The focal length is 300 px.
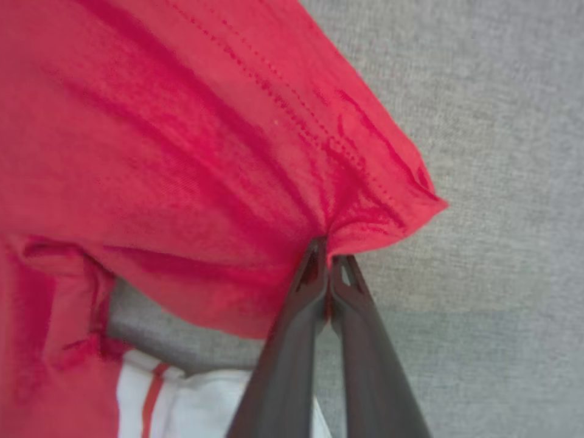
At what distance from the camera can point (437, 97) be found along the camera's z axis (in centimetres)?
9.4

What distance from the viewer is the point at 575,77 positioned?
9.3 cm

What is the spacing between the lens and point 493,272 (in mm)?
106

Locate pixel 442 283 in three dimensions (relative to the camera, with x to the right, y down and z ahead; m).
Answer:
(0.056, 0.024, 0.107)

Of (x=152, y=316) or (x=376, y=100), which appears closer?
(x=376, y=100)

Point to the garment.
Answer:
(184, 140)

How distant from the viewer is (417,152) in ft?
0.316

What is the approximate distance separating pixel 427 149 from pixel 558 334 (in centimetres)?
10.0

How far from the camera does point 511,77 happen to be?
0.093 meters

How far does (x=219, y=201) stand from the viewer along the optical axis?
0.100 m

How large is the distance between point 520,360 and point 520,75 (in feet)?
0.370

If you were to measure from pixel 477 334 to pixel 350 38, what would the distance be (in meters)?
0.118

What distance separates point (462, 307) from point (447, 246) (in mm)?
27

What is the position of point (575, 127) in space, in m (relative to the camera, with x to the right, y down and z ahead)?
(0.102, -0.033, 0.096)

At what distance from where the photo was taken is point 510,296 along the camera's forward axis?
10.9cm

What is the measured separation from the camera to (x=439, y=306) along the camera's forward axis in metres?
0.109
